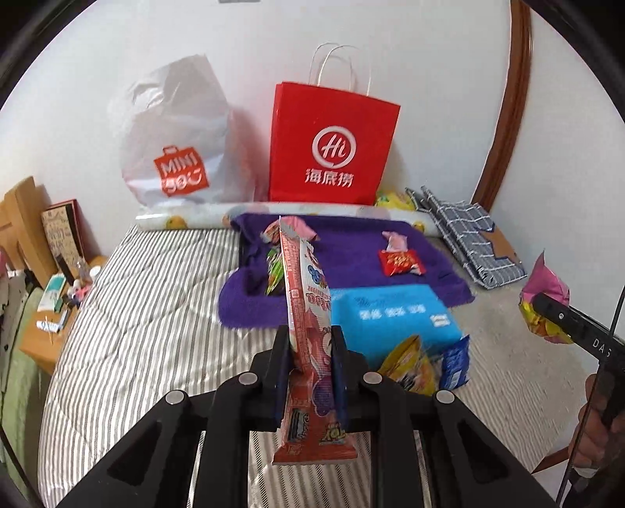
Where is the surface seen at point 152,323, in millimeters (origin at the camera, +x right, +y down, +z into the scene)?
(-183, 60, 235)

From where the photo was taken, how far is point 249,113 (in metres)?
0.42

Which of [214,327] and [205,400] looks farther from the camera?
[214,327]

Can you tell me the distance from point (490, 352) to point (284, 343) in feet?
1.07

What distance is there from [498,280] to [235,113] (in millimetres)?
647

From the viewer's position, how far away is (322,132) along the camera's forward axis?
386mm

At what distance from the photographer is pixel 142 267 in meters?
0.30

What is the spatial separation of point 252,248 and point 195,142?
0.666ft

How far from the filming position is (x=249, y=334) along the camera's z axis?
0.822 feet

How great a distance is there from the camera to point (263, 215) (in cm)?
39.7

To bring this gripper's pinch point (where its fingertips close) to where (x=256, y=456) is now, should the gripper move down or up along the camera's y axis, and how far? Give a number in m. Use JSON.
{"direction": "down", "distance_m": 0.114}

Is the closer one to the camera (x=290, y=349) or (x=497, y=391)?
(x=290, y=349)

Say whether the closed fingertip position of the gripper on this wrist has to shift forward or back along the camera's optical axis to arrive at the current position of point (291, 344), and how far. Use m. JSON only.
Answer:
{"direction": "back", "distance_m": 0.032}

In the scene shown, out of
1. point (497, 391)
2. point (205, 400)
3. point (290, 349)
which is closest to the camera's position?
point (205, 400)

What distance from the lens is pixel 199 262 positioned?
13.14 inches

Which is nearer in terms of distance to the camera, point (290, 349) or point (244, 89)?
point (290, 349)

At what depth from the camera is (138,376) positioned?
7.07 inches

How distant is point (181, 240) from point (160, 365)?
0.24m

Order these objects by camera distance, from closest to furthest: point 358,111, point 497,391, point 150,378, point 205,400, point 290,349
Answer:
point 205,400 → point 290,349 → point 150,378 → point 497,391 → point 358,111

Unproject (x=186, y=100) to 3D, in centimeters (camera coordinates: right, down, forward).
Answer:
(-18.2, -25.6, 25.6)

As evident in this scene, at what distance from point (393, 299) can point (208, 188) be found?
1.141ft

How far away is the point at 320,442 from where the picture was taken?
0.08m

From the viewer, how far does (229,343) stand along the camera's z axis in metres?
0.24

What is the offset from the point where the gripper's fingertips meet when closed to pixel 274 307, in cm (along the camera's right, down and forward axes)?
(-3.5, 0.2, 11.6)

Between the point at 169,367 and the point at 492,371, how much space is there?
0.39m

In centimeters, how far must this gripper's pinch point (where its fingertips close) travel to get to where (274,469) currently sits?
12.6

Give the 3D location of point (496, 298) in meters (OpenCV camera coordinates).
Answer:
(0.370, 0.052, 0.363)
